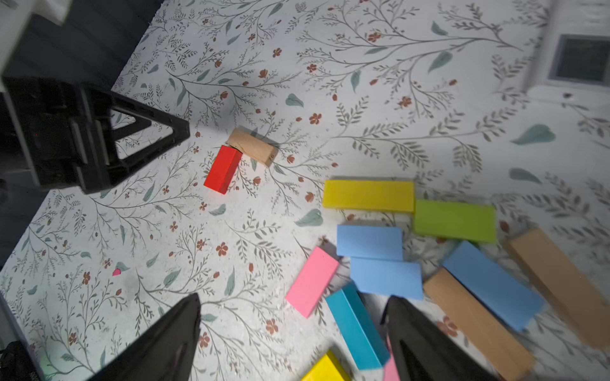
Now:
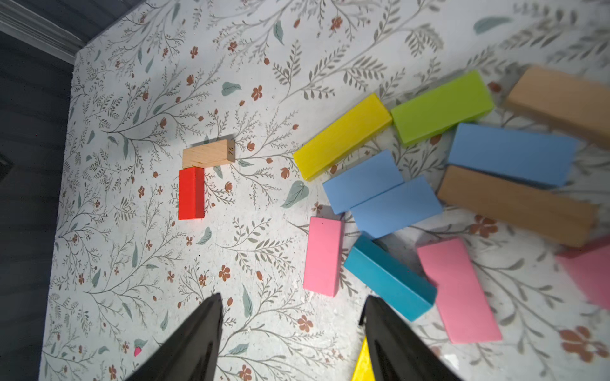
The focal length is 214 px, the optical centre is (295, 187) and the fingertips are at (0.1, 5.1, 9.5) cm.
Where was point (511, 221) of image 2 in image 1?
[469, 336]
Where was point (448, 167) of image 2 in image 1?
[441, 268]
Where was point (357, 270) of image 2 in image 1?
[335, 307]
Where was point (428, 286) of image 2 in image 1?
[385, 350]
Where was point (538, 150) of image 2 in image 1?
[513, 294]
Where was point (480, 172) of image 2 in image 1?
[463, 286]
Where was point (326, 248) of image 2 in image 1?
[317, 276]
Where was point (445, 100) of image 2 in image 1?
[462, 216]
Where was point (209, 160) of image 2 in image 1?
[250, 152]
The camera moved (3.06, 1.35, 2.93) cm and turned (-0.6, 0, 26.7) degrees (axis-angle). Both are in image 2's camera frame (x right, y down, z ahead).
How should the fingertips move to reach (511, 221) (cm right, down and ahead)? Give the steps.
Same point in image 1: (469, 336)
Lens distortion: small, but non-square pixels can throw off triangulation
Depth by eye ~ 13.7 cm
Right of the camera = (x - centre x) * depth / focal length = (511 - 295) * 13.7 / 214 = 13.8 cm
Down from the camera = (y - centre y) * depth / focal length = (221 - 187) * 13.7 / 214 = 2.2 cm
Offset = (right, down, depth) - fingertips = (13.8, 2.2, 13.7) - (0.1, 5.1, 9.5) = (13.7, -2.9, 4.2) cm
Would the fingertips close on that exact spot? no
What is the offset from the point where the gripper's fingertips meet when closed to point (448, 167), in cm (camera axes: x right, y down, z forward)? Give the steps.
Same point in image 1: (441, 268)
Lens distortion: small, but non-square pixels can throw off triangulation
Depth by eye ~ 15.4 cm
Right of the camera ~ 11.1 cm
Down from the camera ~ -1.3 cm
Offset = (right, down, depth) - fingertips = (11.1, -1.3, 15.4) - (0.1, 5.1, 9.5) = (11.0, -6.4, 5.9) cm
Would the fingertips close on that exact spot? no
